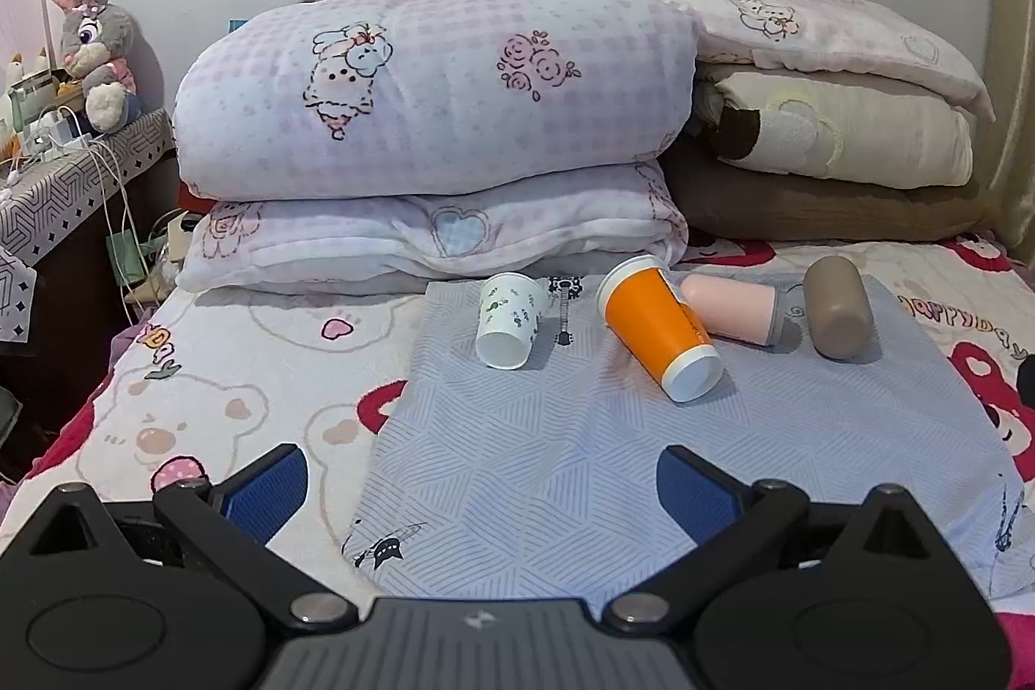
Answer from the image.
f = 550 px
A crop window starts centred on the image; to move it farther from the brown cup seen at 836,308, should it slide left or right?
Left
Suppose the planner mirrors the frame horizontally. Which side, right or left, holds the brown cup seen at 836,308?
Left
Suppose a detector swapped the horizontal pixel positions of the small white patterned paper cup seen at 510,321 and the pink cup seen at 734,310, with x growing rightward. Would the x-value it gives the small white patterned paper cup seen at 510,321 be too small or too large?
Too large
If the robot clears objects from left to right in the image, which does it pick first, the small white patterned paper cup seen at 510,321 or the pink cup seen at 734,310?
The small white patterned paper cup
